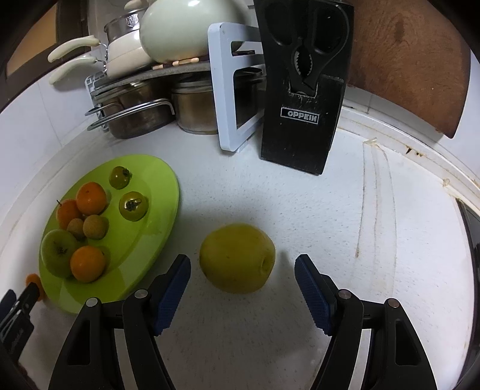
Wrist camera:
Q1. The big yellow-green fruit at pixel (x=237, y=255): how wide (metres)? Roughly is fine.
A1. 0.05 m.

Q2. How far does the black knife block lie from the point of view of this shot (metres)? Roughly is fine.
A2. 0.15 m.

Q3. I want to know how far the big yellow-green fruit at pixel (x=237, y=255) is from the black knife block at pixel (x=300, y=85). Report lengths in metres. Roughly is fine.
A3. 0.17 m.

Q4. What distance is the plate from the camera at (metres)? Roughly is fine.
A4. 0.15 m.

